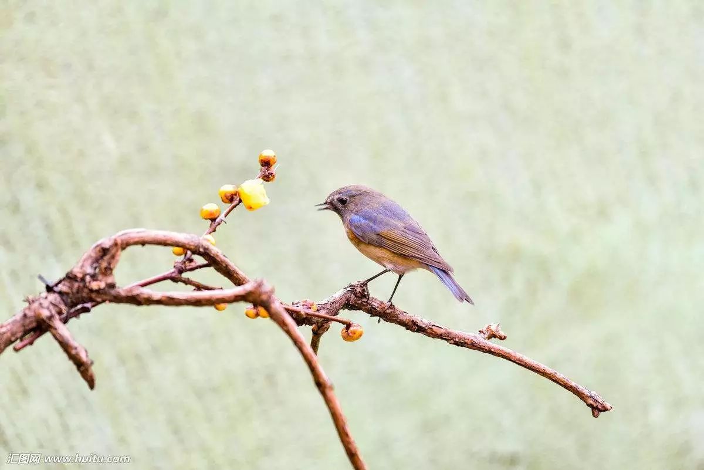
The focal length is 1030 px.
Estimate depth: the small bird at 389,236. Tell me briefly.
82.9 cm from the camera.
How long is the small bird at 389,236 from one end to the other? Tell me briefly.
Roughly 14.4 cm.
